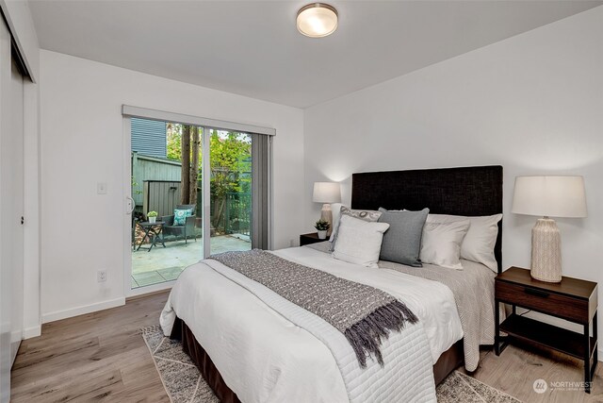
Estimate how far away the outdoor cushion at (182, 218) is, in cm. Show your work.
Opposite edges: (174, 214), (192, 214)
Physical size ≈ 22.8 cm
Apparent size = 192 − 174 = 18 px
Focal length ≈ 290 px
Distance = focal length × physical size / apparent size = 290 × 22.8 / 18 = 367.3 cm
